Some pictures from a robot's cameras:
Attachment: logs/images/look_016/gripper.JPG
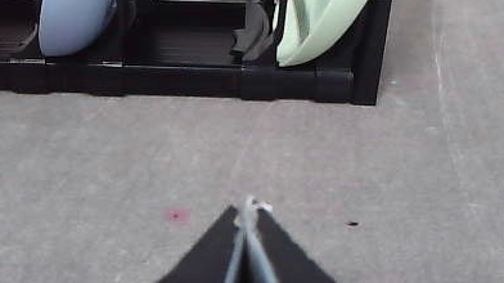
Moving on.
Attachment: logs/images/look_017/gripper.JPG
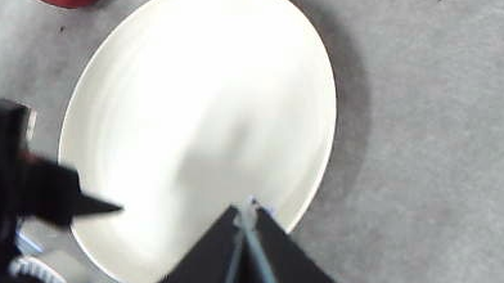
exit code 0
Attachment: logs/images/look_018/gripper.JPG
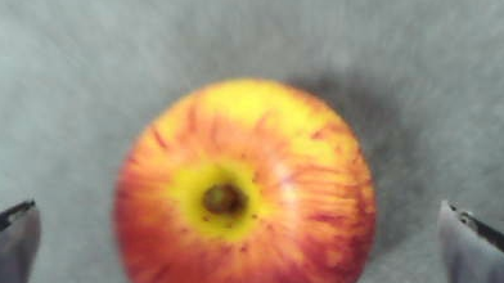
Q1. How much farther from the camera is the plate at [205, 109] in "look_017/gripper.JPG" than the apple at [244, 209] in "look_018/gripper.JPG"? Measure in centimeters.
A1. 24.8

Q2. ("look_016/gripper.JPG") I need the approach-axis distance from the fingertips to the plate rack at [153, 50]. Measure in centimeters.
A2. 30.2

